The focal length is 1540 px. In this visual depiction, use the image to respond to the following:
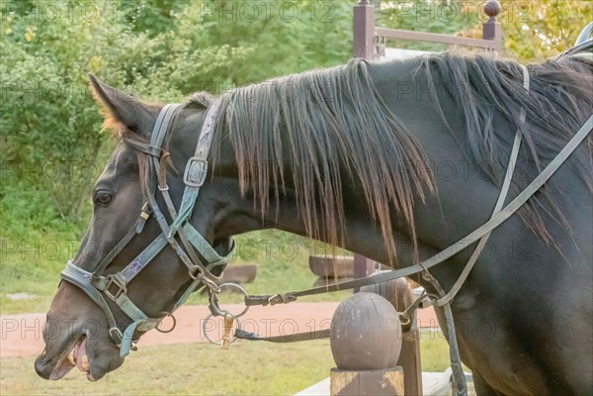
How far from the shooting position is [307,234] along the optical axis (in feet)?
17.6

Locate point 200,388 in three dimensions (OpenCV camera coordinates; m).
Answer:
(-0.75, 1.49, 12.01)

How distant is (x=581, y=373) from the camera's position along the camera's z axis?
4.78 metres

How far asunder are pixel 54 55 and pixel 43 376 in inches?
772

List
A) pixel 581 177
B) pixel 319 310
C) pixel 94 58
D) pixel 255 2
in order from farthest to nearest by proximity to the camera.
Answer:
pixel 255 2 → pixel 94 58 → pixel 319 310 → pixel 581 177

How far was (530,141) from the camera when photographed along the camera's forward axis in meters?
5.08

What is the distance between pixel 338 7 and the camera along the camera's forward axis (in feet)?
97.4

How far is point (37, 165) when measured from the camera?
24.8 m

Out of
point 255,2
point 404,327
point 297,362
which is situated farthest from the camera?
point 255,2

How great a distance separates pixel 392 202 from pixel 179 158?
30.2 inches

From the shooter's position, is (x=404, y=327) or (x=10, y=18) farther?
(x=10, y=18)

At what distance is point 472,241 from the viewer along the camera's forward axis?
5.01 meters

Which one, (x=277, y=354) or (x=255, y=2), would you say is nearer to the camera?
(x=277, y=354)

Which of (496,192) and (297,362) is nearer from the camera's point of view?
(496,192)

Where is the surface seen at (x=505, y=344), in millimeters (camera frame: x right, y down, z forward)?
(674, 470, 4961)

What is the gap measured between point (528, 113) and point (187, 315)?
1369cm

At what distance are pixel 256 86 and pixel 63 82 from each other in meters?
18.9

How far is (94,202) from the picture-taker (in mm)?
5379

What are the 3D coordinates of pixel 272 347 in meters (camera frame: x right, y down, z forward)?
(-0.24, 1.51, 15.53)

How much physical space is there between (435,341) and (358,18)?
16.6 feet

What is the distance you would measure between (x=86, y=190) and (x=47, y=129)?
145cm

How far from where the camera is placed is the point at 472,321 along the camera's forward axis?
5106 millimetres

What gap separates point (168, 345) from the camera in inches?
602
